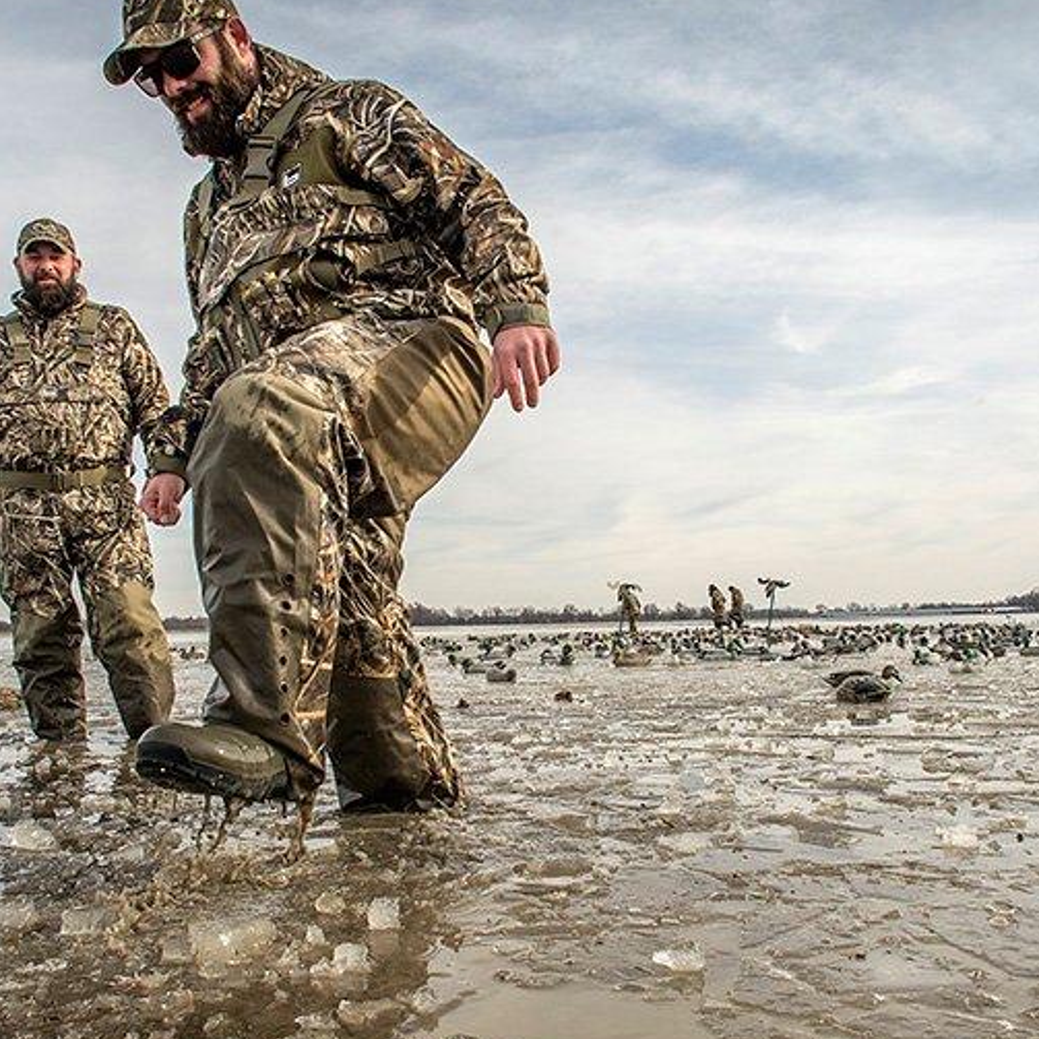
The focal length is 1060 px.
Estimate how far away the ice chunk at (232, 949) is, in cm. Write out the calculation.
Opposite edges: (187, 947), (279, 935)
True span ≈ 18.4 cm
Apparent span = √((279 − 187)² + (947 − 935)²) = 93 px
Distance = focal length × true span / apparent span = 1060 × 18.4 / 93 = 209.7 cm
